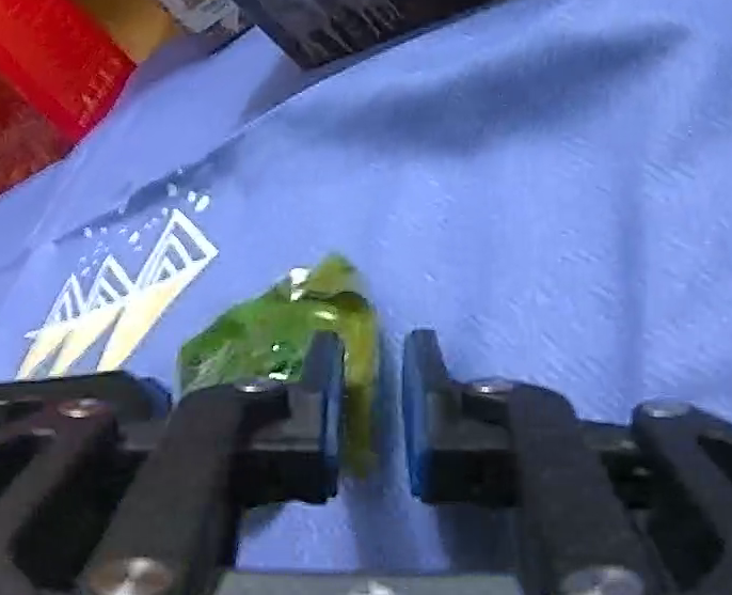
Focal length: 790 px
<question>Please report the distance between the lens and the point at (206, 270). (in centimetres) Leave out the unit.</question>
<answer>26.9</answer>
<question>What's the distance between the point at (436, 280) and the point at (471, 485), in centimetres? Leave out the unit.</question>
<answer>8.7</answer>
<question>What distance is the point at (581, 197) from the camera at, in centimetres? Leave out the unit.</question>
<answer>15.9</answer>
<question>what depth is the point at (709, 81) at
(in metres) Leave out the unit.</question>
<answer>0.143</answer>
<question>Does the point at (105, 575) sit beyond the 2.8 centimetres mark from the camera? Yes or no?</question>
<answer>Yes</answer>
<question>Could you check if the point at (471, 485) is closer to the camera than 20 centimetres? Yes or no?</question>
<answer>Yes</answer>
